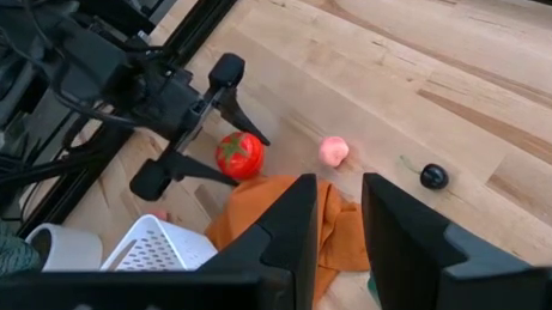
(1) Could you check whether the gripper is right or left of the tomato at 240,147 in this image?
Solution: right
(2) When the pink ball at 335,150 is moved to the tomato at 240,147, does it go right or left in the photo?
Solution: left
